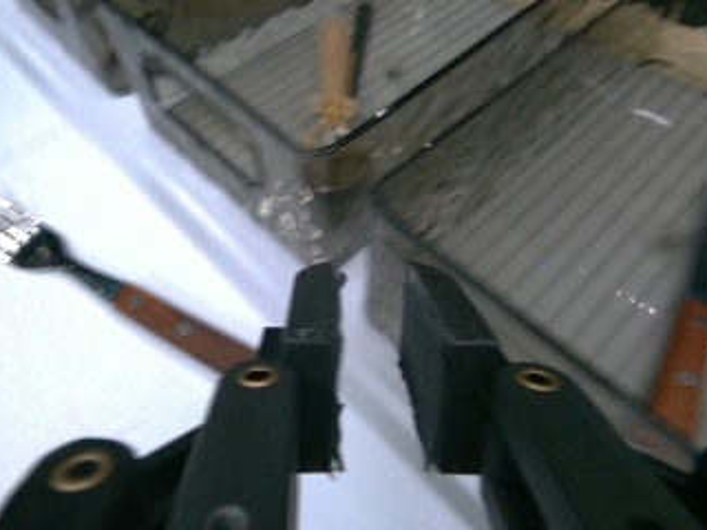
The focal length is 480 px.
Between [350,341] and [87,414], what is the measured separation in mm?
108

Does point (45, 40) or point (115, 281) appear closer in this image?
point (115, 281)

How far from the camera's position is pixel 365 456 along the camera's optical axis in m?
0.174

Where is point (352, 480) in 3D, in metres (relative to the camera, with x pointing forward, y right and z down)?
(0.170, -0.001, 0.076)

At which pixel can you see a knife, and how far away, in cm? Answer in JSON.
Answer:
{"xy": [699, 321], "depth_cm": 20.2}

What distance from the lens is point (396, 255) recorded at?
0.149 metres

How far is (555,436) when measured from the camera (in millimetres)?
60

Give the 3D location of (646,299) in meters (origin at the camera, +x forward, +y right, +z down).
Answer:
(0.210, 0.123, 0.015)

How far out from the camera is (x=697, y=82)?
0.288 meters

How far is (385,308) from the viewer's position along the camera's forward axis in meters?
0.182

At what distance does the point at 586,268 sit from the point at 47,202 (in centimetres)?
26.3

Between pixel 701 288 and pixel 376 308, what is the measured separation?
140 mm

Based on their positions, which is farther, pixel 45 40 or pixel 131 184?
pixel 45 40

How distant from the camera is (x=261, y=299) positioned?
0.682 ft

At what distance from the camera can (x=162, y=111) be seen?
0.750 feet

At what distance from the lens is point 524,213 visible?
9.19 inches

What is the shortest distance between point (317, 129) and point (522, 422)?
0.228 meters

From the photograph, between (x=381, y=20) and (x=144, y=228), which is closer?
(x=144, y=228)
